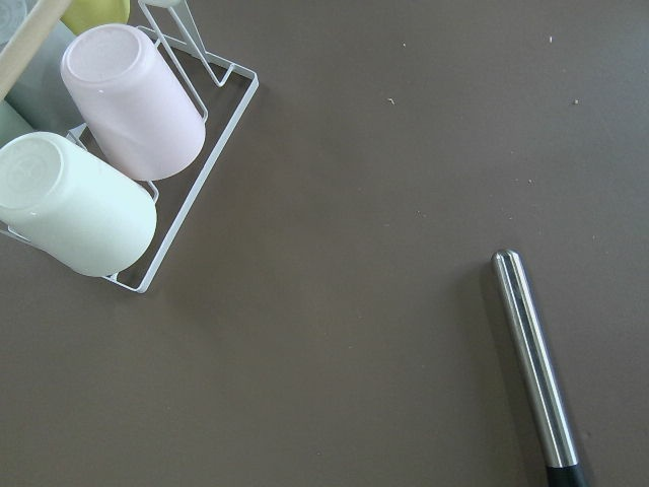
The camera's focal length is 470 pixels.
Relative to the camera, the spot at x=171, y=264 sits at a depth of 0.412 m.
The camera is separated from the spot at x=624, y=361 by 0.390 m.
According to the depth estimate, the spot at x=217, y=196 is 0.427 m from the camera.
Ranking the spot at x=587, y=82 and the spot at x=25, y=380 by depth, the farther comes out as the spot at x=587, y=82.
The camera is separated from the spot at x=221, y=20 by 0.473 m.
